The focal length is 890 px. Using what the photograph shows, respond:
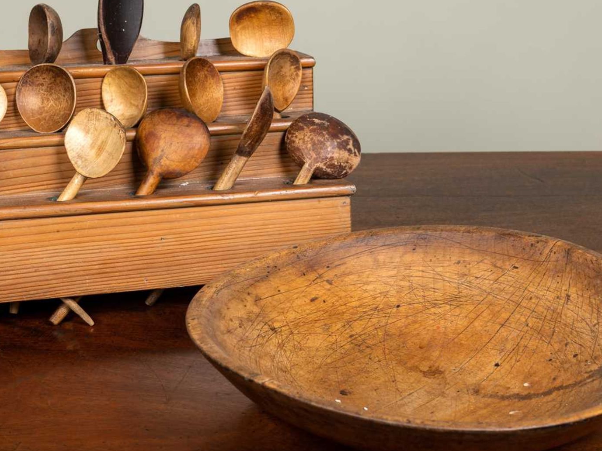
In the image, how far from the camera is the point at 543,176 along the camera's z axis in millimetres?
1420

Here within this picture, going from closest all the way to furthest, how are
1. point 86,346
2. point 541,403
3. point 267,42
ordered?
point 541,403 → point 86,346 → point 267,42

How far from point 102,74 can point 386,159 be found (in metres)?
0.71

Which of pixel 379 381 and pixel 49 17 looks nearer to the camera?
pixel 379 381

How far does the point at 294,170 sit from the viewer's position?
99 cm

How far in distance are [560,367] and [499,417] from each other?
93mm

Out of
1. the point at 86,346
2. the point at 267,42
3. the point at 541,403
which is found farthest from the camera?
the point at 267,42

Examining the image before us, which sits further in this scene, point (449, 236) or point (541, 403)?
point (449, 236)

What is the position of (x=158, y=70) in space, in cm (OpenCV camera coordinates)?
(-15, -17, 94)

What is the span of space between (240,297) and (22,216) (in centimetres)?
23

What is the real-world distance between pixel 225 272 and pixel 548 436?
0.33 metres

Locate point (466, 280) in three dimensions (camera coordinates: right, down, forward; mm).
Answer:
(163, 54, 877)

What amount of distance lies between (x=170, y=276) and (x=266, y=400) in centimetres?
33

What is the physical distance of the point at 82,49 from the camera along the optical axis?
0.99 m

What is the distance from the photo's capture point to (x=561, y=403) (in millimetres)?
692

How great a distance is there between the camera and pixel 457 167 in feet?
4.83

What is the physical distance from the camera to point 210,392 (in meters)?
0.75

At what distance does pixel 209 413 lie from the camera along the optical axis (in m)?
0.71

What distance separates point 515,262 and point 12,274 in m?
0.49

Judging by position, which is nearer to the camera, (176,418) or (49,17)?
(176,418)

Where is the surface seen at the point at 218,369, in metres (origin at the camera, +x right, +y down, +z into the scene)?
(-0.06, 0.10, 0.61)

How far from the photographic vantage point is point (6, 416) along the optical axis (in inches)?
27.7

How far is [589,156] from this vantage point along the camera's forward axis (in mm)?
1531
